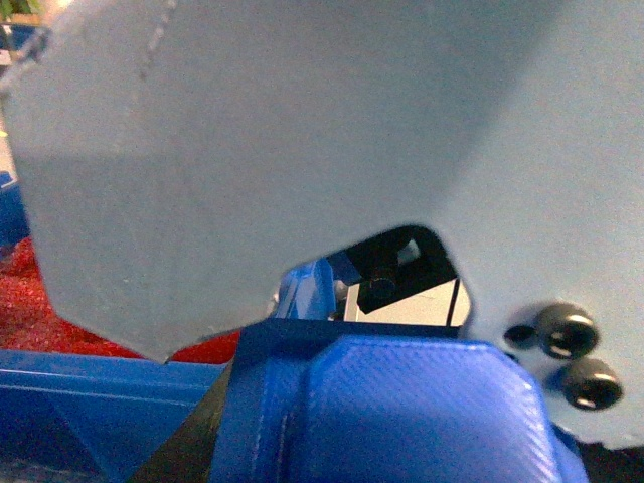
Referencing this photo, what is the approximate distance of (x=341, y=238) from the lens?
7.7 cm

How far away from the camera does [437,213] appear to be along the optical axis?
0.236 feet

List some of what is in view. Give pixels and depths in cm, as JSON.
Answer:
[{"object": "big pale plate", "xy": [252, 152], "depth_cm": 5.1}]

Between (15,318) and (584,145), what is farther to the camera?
(15,318)

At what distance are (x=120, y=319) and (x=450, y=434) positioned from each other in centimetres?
5.3

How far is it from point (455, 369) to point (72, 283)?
60mm

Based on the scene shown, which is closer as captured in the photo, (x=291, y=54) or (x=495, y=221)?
(x=291, y=54)

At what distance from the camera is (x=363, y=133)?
2.72 inches

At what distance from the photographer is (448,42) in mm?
42

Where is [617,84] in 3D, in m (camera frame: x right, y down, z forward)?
(0.029, -0.017, 0.041)

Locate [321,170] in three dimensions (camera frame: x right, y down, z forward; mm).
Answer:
(-2, -14, 72)

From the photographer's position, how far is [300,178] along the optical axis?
74 millimetres

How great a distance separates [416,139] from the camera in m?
0.07

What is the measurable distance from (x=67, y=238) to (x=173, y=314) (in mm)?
19

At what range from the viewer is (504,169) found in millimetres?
67

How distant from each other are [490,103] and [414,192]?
0.059ft

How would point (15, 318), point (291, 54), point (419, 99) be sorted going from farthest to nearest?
point (15, 318), point (419, 99), point (291, 54)

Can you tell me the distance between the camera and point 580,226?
68 mm
